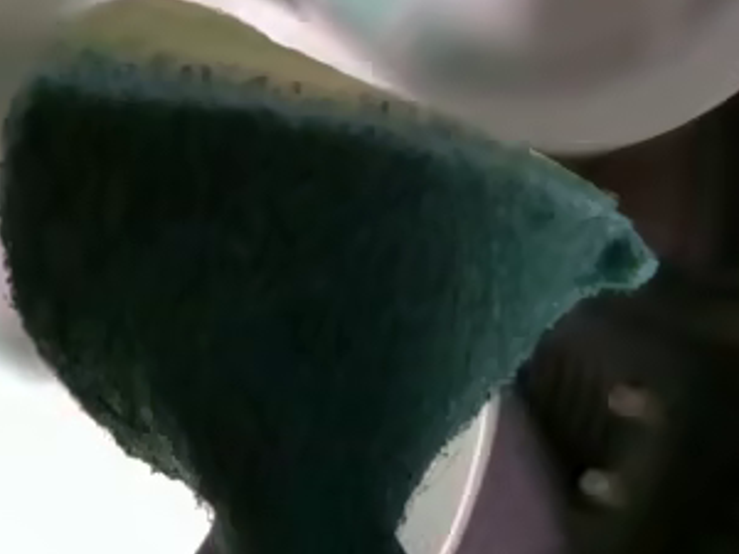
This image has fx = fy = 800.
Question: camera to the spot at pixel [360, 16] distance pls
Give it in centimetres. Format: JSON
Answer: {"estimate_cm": 17.9}

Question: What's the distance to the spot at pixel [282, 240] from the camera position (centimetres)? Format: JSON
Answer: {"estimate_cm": 7.0}

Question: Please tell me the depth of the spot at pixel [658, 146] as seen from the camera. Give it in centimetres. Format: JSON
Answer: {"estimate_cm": 24.8}

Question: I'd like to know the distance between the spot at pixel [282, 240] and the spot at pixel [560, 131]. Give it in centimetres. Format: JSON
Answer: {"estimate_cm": 14.4}

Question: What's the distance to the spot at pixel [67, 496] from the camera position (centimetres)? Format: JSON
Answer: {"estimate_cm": 16.9}

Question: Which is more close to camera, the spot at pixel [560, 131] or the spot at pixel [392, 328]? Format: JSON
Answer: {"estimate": "spot at pixel [392, 328]"}

